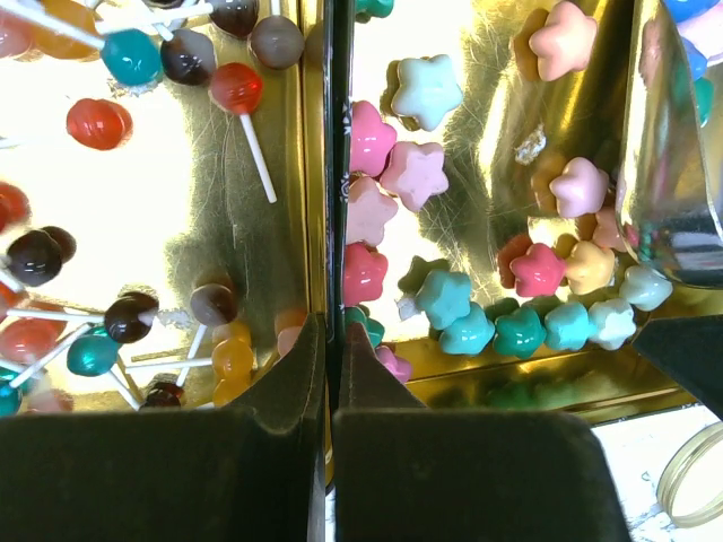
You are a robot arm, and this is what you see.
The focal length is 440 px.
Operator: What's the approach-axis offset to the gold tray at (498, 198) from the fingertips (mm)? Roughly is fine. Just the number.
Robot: 54
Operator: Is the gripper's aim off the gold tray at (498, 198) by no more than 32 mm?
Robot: No
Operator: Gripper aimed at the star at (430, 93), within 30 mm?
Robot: No
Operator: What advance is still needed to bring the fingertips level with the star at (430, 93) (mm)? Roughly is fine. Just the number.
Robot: 57
